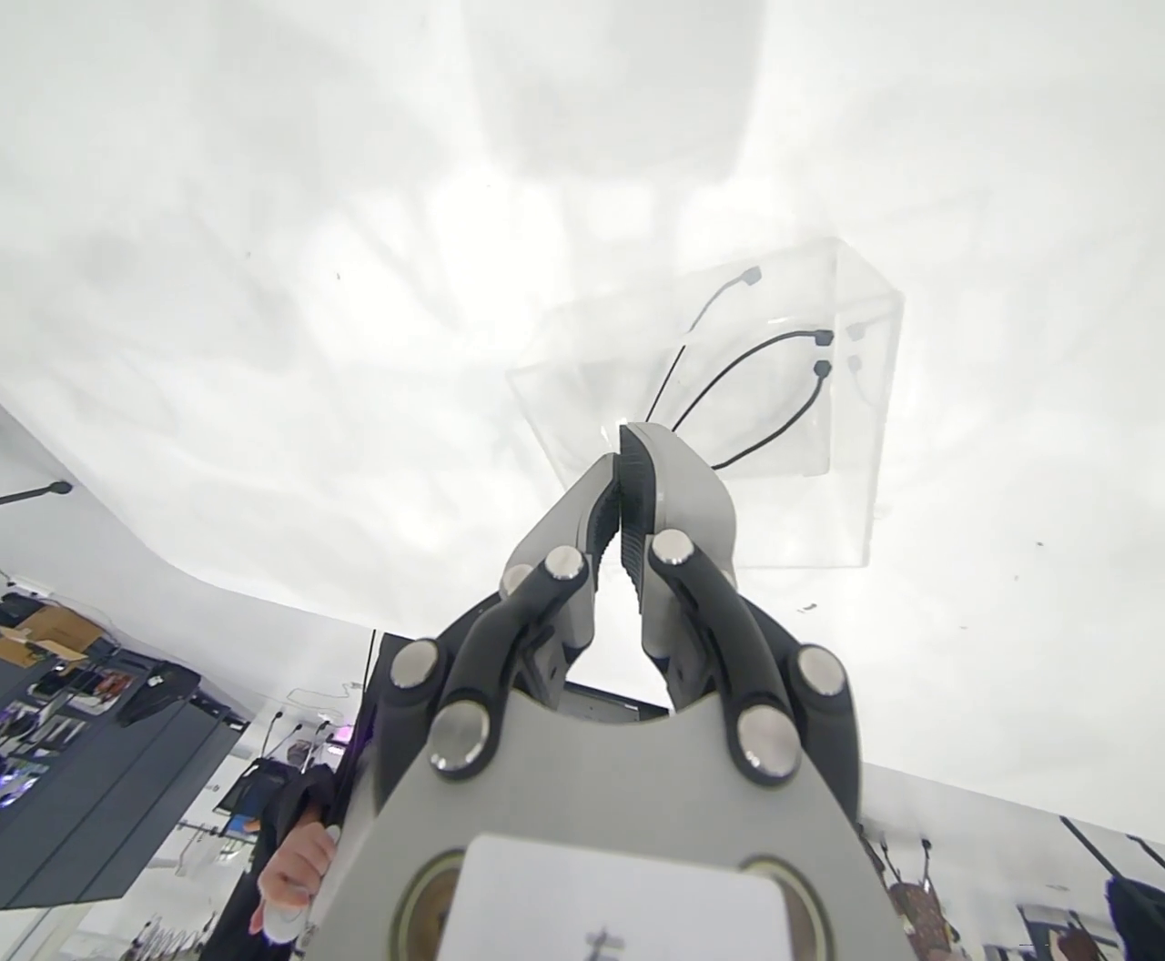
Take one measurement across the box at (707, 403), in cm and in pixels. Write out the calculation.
Physical span: about 13.5 cm
Edges: (521, 406), (888, 402)
Span in pixels = sqrt((888 - 521)^2 + (406 - 402)^2) = 367 px
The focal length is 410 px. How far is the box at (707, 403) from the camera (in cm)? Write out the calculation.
Depth = focal length * physical span / span in pixels = 410 * 13.5 / 367 = 15.1 cm
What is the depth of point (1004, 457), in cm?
14.4
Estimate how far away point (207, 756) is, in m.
3.67
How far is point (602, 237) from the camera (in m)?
0.12
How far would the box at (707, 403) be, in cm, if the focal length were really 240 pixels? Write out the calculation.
Depth = focal length * physical span / span in pixels = 240 * 13.5 / 367 = 8.8 cm
